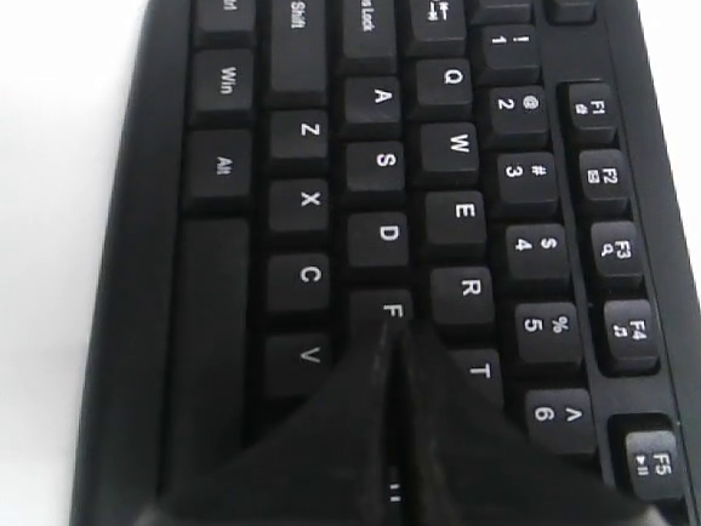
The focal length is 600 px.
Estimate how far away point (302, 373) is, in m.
0.133
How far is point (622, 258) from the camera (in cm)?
14.3
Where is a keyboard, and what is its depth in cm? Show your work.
Location: (305, 143)
Endpoints: (104, 252), (685, 252)
Apparent size = 685 - 104 = 581 px
Real size ≈ 14.3 cm
Depth = focal length * real size / apparent size = 600 * 14.3 / 581 = 14.8 cm
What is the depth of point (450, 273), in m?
0.141
